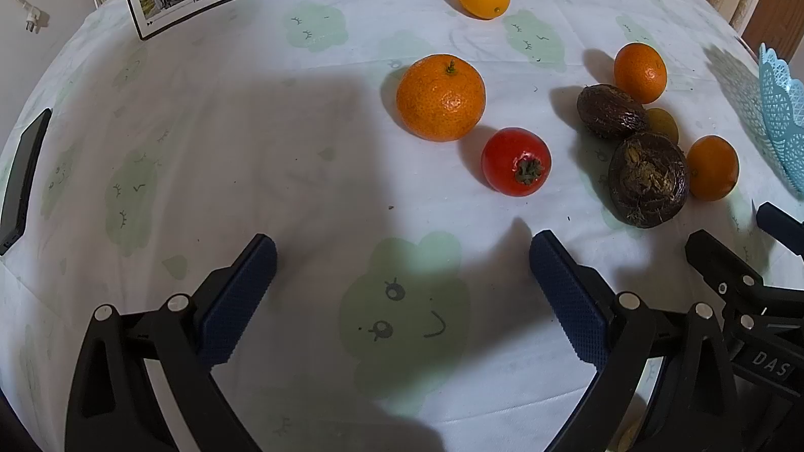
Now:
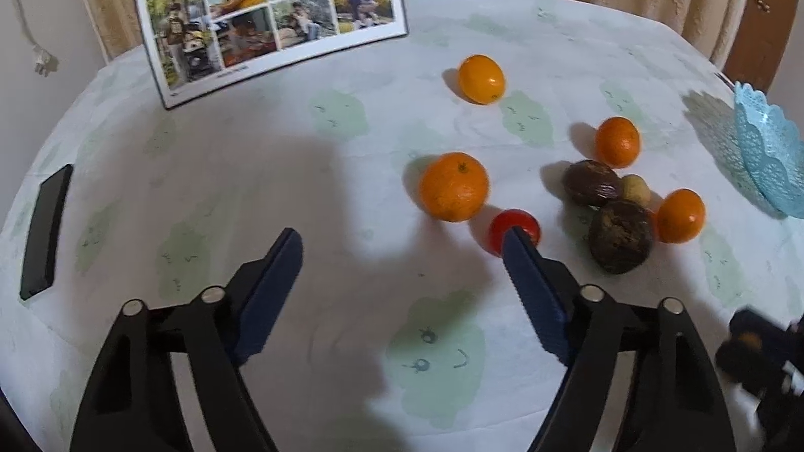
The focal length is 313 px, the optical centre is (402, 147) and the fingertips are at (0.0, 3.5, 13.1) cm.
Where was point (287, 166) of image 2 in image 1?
[250, 81]
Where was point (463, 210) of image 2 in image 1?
[448, 124]
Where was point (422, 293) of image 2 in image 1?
[390, 232]
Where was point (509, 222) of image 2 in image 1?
[509, 145]
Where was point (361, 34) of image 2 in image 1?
out of view
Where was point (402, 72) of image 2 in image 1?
out of view
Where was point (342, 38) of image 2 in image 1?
out of view
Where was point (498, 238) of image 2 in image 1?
[494, 166]
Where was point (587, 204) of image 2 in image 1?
[607, 135]
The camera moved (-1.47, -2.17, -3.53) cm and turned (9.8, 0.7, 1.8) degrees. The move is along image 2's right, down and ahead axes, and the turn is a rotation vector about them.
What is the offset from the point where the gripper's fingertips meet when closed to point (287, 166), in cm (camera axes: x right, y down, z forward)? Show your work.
Match in image 1: (250, 81)
Lens distortion: too large to triangulate
Depth by eye ≈ 21.0 cm
Right of the camera ≈ -8.1 cm
Down from the camera ≈ 1.3 cm
From the fingertips = (right, down, depth) - fingertips = (-8.1, 1.3, 21.0) - (0.0, 3.5, 13.1) = (-8.1, -2.2, 7.9) cm
Between the fingers? no
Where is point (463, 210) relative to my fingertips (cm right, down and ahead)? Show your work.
Match in image 1: (448, 124)
Lens distortion: small
With the camera's turn undone = (448, 124) rotated by (-9.8, -0.7, -1.8) degrees = (444, 176)
Disparity in y = 176 - 210 = -34 px
Pixels from centre = 176 - 147 = 29 px
Depth = (focal length · move down - pixels from centre · move ahead) / disparity = (313 · (-2.17) - 29 · (-3.53)) / (-34) = (-679.21 - (-102.37)) / (-34) = -576.84 / (-34) = 17.0 cm
Right of the camera = (x - centre x) · depth / focal length = (463 - 402) · 17.0 / 313 = 3.3 cm
Down from the camera = (y - centre y) · depth / focal length = (210 - 147) · 17.0 / 313 = 3.4 cm
From the fingertips = (right, down, depth) - fingertips = (3.3, 3.4, 17.0) - (0.0, 3.5, 13.1) = (3.3, -0.1, 3.9) cm
Between the fingers? no
